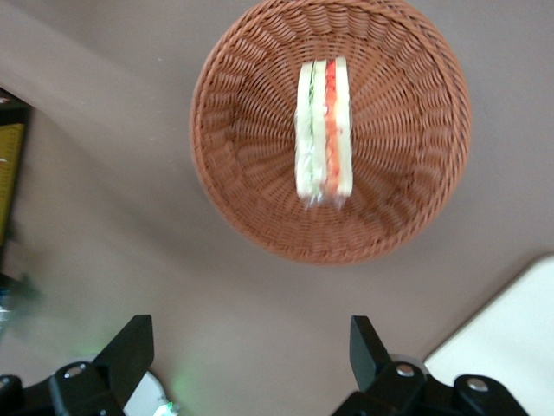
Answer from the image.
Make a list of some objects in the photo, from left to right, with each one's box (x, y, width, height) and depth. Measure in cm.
black and yellow box: [0, 88, 31, 175], 44.2 cm
brown wicker basket: [190, 0, 280, 264], 36.4 cm
wrapped sandwich: [295, 57, 58, 150], 29.9 cm
white board: [425, 257, 129, 159], 46.4 cm

